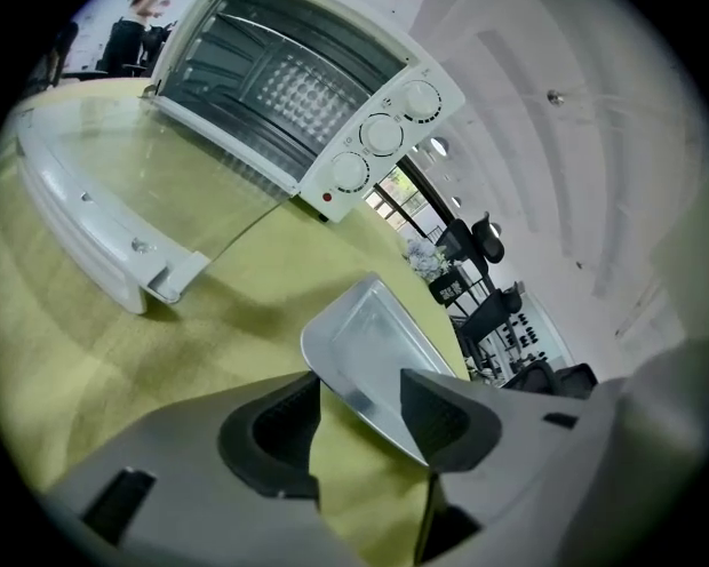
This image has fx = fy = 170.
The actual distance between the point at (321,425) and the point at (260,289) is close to 11.7 cm.
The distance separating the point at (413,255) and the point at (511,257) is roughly 622.4 cm.
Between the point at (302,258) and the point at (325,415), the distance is 15.8 cm.
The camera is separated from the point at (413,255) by 48.0 cm.
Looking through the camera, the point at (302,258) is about 19.5 cm away.
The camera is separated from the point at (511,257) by 431.8 cm.
